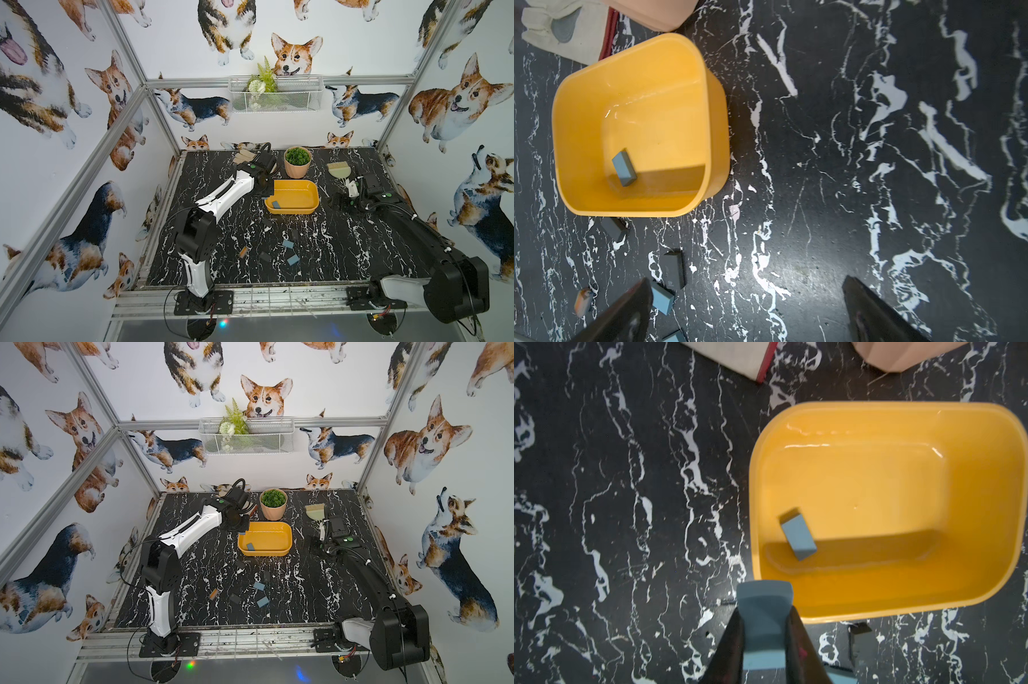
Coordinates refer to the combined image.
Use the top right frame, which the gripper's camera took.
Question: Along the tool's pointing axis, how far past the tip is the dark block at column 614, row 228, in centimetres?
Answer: Roughly 17.6 centimetres.

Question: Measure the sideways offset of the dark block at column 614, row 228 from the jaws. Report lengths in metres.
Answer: Roughly 0.215 metres left.

